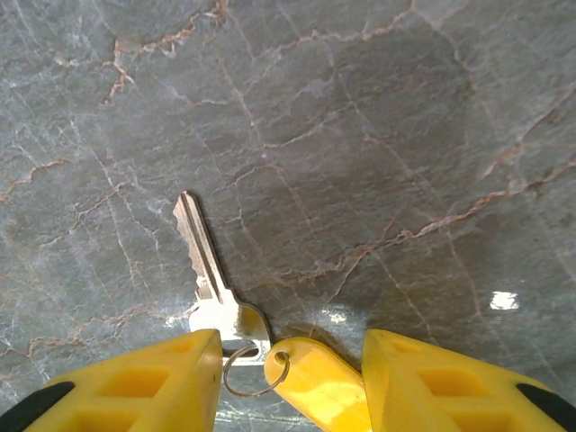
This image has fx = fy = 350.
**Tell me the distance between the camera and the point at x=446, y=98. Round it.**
It's roughly 7 cm from the lens.

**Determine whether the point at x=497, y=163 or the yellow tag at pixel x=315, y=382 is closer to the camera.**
The point at x=497, y=163 is the nearer one.

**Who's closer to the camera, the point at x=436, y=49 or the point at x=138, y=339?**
The point at x=436, y=49, I think.

